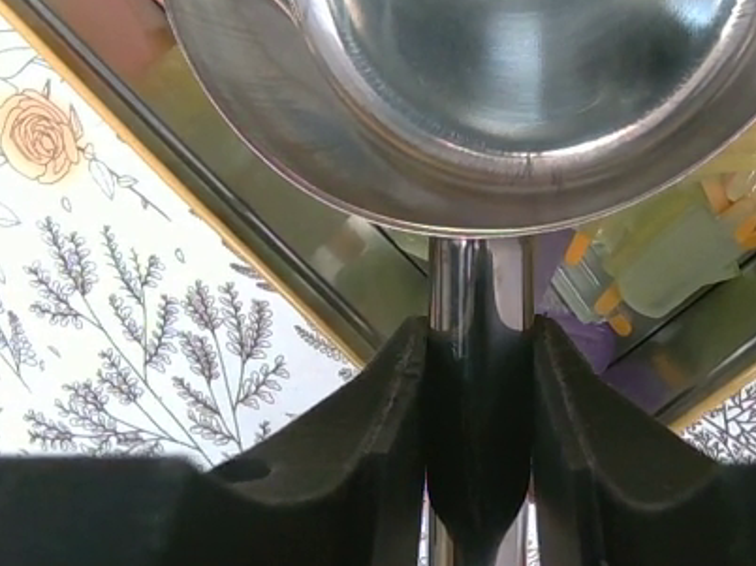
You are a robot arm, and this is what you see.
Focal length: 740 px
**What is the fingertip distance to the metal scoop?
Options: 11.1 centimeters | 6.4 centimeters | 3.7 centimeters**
6.4 centimeters

